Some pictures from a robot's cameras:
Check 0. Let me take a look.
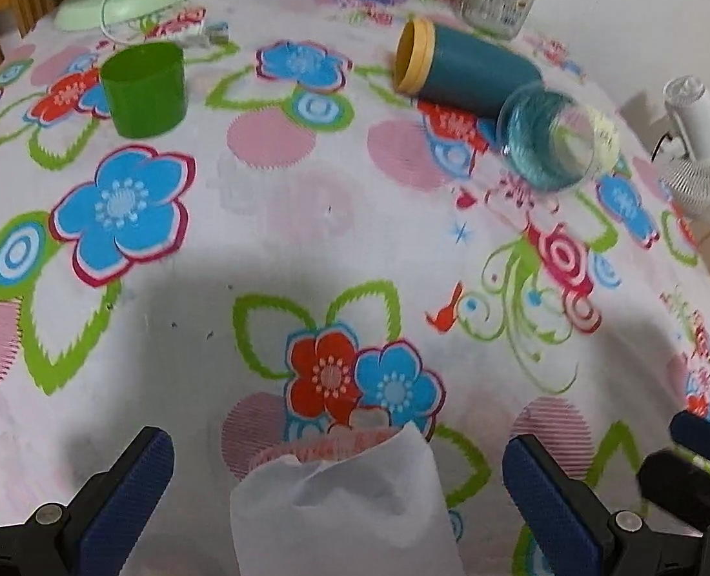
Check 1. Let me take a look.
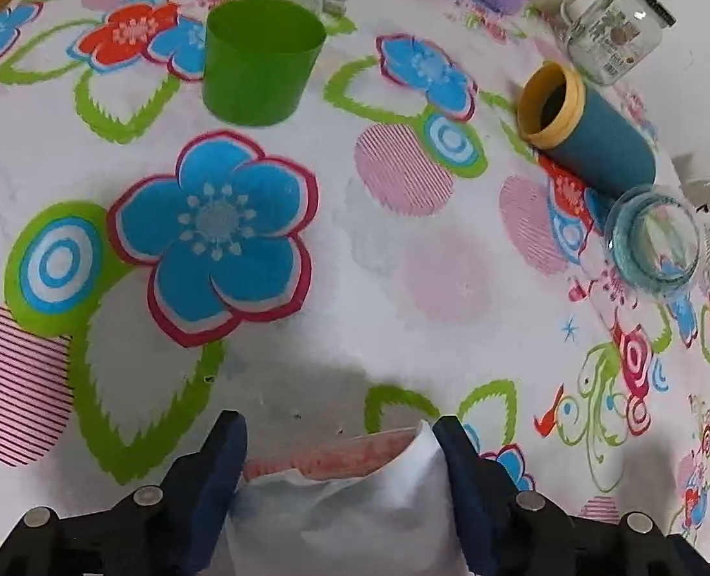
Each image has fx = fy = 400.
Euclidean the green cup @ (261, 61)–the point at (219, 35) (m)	0.032
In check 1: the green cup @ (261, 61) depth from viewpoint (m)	0.136
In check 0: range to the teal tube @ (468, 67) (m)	0.238
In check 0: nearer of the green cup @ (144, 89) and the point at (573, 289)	green cup @ (144, 89)
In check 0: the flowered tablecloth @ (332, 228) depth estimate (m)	0.199
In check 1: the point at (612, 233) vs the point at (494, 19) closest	point at (612, 233)
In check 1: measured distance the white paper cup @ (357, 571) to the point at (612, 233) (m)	0.260
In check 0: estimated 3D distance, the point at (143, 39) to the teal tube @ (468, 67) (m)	0.276
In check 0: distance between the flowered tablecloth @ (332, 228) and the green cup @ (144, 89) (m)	0.134
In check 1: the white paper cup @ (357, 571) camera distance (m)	0.079
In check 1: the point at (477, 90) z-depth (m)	0.244
